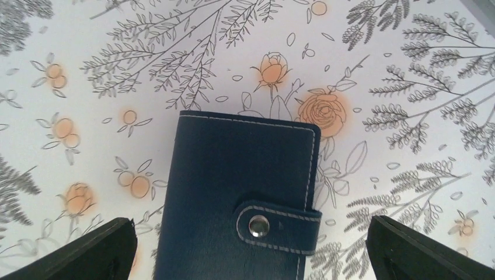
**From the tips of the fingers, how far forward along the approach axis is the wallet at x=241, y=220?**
That'd be 1.8 cm.

